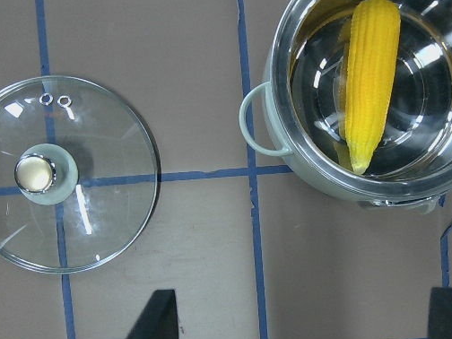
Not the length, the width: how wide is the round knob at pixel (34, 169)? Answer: 42 mm
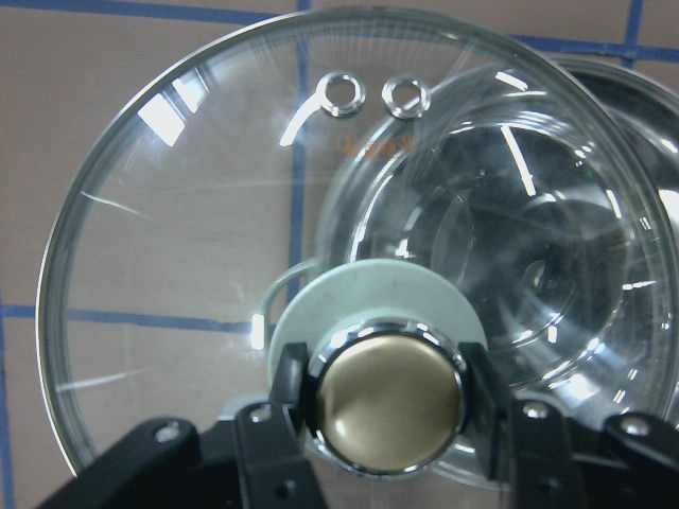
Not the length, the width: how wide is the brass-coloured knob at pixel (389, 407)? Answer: 38 mm
